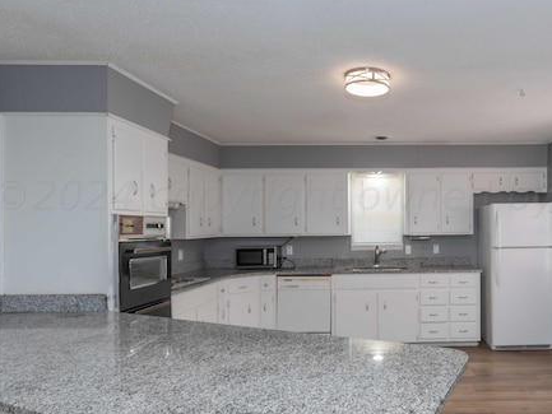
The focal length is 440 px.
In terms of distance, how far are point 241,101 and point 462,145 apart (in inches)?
122

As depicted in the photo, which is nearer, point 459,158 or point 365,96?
point 365,96

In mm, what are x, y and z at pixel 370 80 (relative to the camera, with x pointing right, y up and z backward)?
(603, 804, -2752)

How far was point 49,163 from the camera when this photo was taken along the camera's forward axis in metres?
2.89

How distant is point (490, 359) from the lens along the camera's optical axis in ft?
14.5

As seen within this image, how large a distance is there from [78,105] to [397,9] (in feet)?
6.56

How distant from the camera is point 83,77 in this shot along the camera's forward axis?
2.86 metres

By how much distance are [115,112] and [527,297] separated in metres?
4.43

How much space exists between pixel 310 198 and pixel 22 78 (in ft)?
10.8

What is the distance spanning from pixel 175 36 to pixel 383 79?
1281mm

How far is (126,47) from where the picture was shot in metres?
2.59

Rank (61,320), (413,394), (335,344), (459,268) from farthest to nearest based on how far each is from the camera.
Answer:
1. (459,268)
2. (61,320)
3. (335,344)
4. (413,394)

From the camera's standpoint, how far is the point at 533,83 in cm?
292

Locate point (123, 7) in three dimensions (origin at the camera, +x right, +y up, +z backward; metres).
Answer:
(-0.69, 0.92, -2.10)

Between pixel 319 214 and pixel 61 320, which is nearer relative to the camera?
pixel 61 320

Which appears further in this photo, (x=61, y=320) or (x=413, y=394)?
(x=61, y=320)

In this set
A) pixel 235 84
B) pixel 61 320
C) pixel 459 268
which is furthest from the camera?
pixel 459 268

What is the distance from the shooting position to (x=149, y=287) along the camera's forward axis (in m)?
3.14

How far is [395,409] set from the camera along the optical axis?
123 centimetres

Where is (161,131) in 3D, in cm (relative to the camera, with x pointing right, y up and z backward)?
(-86, 58, -347)

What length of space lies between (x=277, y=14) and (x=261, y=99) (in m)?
1.47

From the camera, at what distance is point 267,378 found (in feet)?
5.00

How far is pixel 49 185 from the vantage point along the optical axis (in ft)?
9.47
